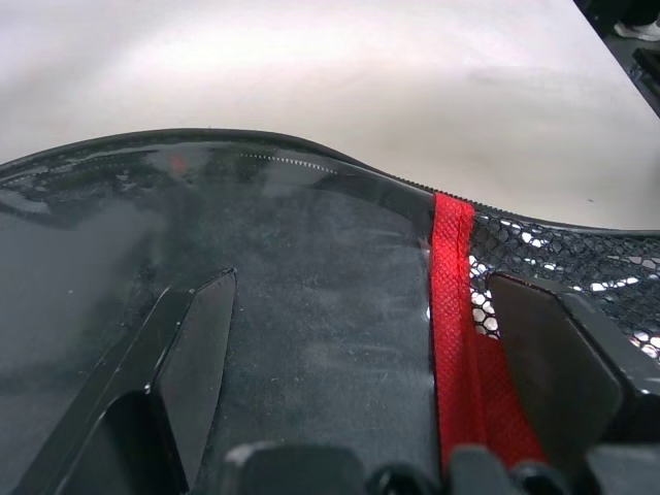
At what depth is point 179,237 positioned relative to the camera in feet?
0.409

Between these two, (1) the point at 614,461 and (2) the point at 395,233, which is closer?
(1) the point at 614,461

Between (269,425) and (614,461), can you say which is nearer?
(614,461)

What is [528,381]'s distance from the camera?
0.081m

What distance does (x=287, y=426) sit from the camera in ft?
0.302

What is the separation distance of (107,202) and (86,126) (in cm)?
6.2

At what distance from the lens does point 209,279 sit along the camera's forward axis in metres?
0.086

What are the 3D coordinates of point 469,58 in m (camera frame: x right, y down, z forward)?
(0.081, -0.112, 0.237)

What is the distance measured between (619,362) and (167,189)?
0.427 ft

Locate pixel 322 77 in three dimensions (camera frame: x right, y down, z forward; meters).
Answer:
(-0.004, -0.090, 0.213)

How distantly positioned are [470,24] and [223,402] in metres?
0.276

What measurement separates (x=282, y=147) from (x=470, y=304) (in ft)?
0.287

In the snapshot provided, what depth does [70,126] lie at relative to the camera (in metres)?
0.170

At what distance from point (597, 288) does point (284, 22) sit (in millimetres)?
229

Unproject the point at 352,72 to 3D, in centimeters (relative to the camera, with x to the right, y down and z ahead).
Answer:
(1.1, -9.5, 21.8)

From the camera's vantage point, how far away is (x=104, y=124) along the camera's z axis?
0.173 metres

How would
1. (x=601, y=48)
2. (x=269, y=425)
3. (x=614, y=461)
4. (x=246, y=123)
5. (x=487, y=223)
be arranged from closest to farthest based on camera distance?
1. (x=614, y=461)
2. (x=269, y=425)
3. (x=487, y=223)
4. (x=246, y=123)
5. (x=601, y=48)

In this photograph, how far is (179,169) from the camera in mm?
143

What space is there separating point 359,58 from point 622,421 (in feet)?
0.710

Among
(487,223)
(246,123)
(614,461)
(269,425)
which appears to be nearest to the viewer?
(614,461)

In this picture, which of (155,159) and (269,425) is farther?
(155,159)

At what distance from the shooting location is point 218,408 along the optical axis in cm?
8.8

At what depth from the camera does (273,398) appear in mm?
96
